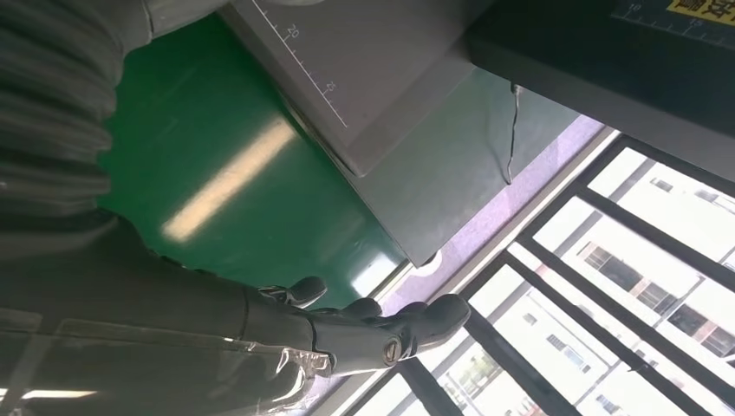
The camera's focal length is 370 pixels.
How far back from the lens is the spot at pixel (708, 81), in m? About 0.218 m.
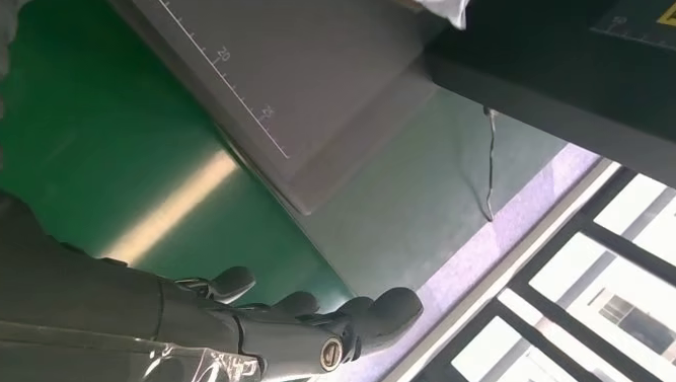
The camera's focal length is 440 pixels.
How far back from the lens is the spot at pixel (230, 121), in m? About 0.266 m.
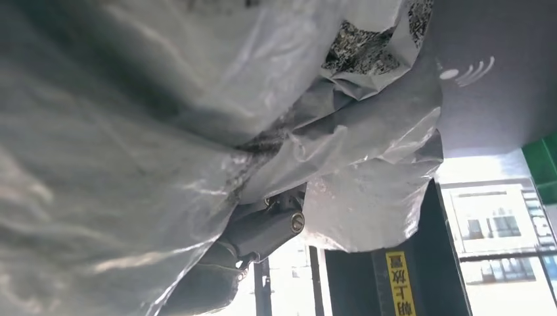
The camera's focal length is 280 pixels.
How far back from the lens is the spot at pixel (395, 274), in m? About 0.316 m.
